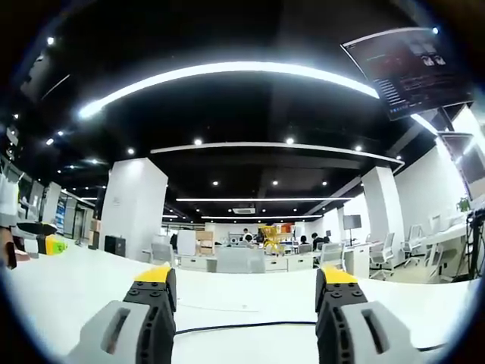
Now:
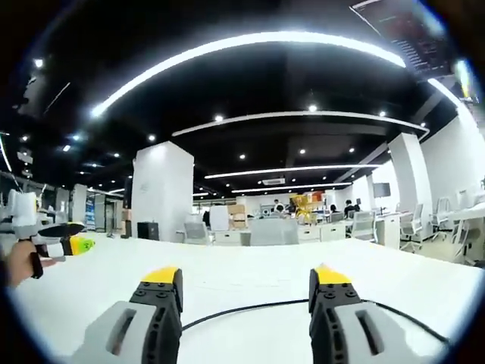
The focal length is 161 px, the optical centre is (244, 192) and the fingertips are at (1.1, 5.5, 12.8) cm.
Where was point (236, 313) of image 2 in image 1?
[217, 330]
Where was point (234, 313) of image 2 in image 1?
[215, 330]
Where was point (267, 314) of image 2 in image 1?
[247, 333]
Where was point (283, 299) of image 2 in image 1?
[262, 321]
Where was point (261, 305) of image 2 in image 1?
[240, 325]
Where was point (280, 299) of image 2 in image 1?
[257, 321]
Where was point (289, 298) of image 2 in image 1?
[267, 320]
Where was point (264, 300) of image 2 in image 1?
[242, 322]
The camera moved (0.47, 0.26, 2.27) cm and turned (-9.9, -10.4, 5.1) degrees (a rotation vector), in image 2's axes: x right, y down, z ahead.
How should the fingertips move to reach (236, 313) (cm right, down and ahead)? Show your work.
Match in image 1: (217, 330)
Lens distortion: too large to triangulate
Depth by eye: about 23.4 cm
Right of the camera: about -1.4 cm
Down from the camera: about 22.3 cm
Offset = (right, down, depth) - fingertips = (-1.4, 22.3, 23.4) - (1.1, 5.5, 12.8) = (-2.5, 16.8, 10.6) cm
Is that point where the fingertips would close? no
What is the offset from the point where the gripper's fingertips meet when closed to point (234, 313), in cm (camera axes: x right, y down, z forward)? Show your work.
Match in image 1: (215, 330)
Lens distortion: too large to triangulate
Depth by eye: about 23.4 cm
Right of the camera: about -1.9 cm
Down from the camera: about 22.3 cm
Offset = (right, down, depth) - fingertips = (-1.9, 22.3, 23.4) - (1.1, 5.5, 12.8) = (-3.0, 16.8, 10.6) cm
Is that point where the fingertips would close? no
